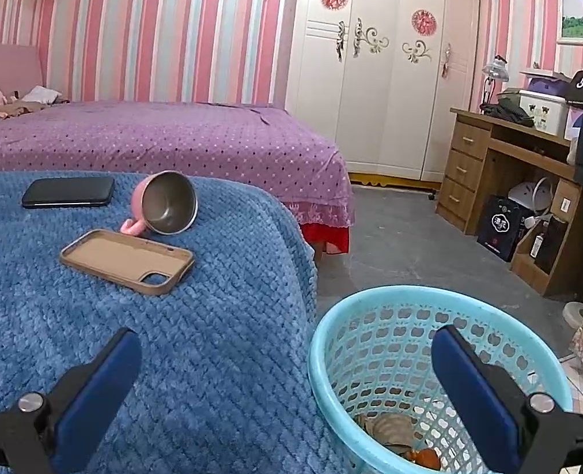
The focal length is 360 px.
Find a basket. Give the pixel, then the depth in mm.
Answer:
[537, 353], 286 mm

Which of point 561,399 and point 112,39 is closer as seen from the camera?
point 561,399

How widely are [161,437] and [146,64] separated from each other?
10.300 ft

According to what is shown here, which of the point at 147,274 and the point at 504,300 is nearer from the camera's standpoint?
the point at 147,274

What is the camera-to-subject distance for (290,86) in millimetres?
2352

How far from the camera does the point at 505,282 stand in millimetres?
1493

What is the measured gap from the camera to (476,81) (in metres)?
2.54

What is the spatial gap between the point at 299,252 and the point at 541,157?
152.6 centimetres

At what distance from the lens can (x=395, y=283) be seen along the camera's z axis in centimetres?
141.0

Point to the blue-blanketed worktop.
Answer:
(150, 365)

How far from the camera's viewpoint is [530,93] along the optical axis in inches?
67.55

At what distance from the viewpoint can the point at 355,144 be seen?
2.61 metres

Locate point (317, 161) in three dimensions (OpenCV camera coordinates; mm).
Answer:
(88, -252, 1166)

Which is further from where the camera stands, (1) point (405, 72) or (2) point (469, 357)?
(1) point (405, 72)

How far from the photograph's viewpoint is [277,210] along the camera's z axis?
59.5 centimetres

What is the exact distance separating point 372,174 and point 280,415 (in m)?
2.67

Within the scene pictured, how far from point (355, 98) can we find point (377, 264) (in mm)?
1471

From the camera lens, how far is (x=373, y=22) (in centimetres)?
224.2

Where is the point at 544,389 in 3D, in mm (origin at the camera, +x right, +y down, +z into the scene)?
(244, 150, 256)
